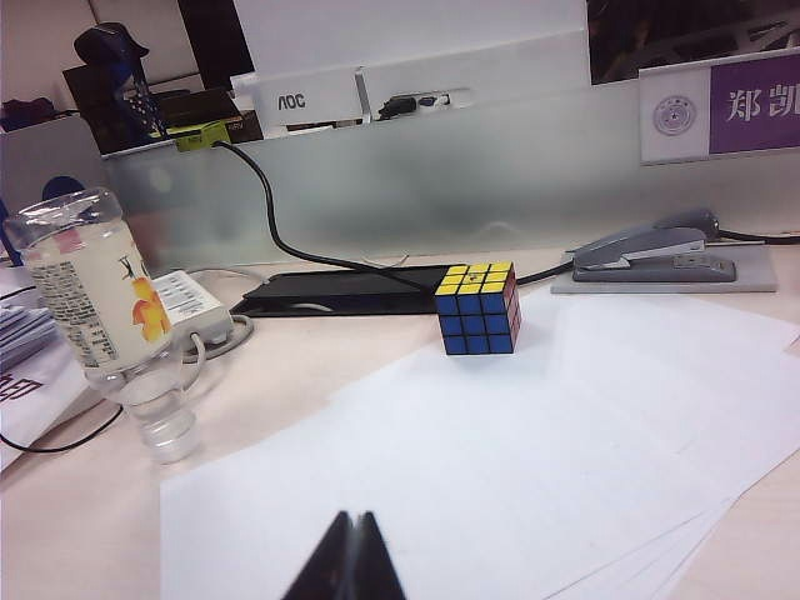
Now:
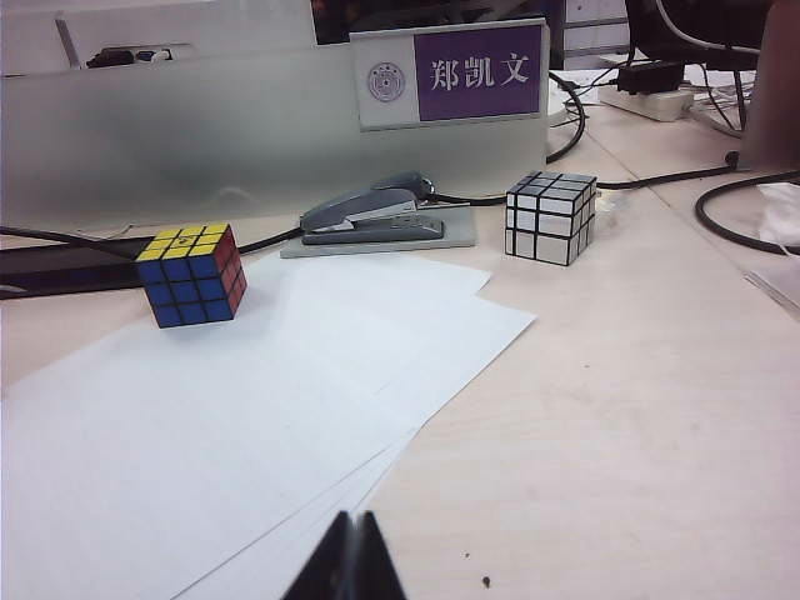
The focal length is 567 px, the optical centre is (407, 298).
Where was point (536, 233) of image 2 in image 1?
out of view
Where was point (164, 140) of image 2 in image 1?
[445, 179]
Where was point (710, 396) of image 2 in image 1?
out of view
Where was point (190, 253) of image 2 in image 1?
[482, 290]
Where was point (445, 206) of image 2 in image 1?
[734, 244]
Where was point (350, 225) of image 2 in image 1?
[626, 263]
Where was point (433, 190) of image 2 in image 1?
[717, 226]
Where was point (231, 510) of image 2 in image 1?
[542, 548]
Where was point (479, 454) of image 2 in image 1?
out of view
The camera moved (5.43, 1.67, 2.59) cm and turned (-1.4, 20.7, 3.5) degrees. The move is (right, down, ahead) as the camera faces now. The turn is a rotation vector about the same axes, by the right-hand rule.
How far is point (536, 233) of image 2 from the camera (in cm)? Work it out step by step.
Same point in image 1: out of view, so can't triangulate
Depth by eye: about 46.6 cm
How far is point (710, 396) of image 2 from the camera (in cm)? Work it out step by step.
Same point in image 1: out of view, so can't triangulate
Depth by eye: about 32.0 cm
